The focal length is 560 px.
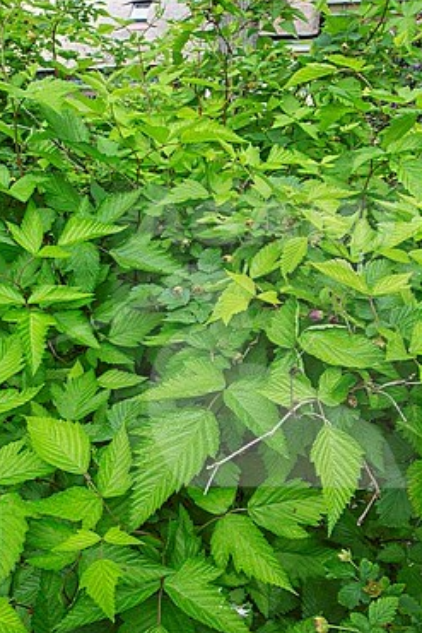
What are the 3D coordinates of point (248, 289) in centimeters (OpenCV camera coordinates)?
(6, -4, 83)

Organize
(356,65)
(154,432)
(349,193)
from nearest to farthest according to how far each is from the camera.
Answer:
(154,432) → (349,193) → (356,65)

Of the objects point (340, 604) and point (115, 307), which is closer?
point (340, 604)

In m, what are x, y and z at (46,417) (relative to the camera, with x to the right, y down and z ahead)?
(-0.24, 0.15, 0.82)

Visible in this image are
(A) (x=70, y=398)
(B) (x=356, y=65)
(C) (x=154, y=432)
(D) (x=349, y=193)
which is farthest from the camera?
(B) (x=356, y=65)

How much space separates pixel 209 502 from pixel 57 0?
225 centimetres

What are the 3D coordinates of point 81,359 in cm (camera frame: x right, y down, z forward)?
(-23, 8, 99)

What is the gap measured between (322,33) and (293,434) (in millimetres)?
1280

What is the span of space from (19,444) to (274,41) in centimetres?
165

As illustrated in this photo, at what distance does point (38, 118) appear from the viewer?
1236 mm

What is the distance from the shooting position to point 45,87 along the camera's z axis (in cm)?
102

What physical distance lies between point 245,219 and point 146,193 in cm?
22

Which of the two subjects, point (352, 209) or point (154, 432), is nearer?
point (154, 432)

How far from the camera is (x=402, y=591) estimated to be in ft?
2.58

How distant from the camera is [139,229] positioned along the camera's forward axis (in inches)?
42.5

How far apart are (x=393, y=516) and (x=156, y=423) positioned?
38cm

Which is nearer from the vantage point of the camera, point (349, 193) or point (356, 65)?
point (349, 193)

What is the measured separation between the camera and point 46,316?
2.94ft

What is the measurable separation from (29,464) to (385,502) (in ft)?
1.68

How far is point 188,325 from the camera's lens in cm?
95

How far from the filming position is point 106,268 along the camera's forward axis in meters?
1.02

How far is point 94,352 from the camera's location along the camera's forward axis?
948 mm

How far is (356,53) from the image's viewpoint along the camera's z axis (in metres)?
1.55
